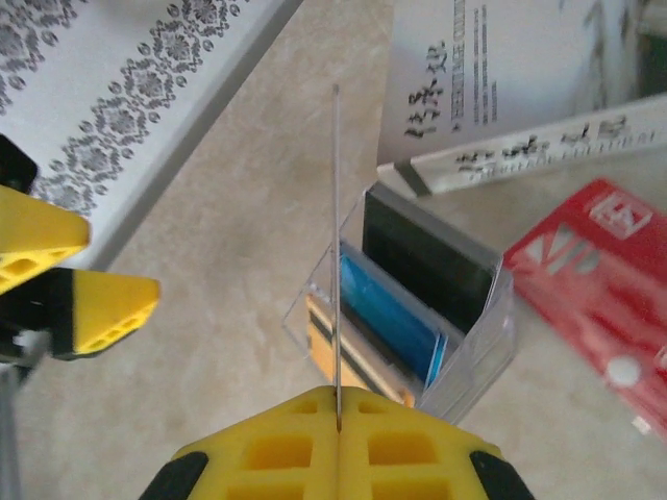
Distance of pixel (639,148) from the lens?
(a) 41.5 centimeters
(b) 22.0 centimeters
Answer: (b) 22.0 centimeters
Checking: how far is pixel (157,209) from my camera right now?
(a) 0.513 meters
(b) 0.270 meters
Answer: (a) 0.513 meters
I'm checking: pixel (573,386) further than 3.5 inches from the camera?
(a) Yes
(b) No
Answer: (a) Yes
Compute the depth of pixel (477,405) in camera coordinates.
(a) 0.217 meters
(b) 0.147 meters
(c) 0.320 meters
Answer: (a) 0.217 meters
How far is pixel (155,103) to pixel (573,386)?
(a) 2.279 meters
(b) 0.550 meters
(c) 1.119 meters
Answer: (b) 0.550 meters
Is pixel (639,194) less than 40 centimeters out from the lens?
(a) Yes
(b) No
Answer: (a) Yes
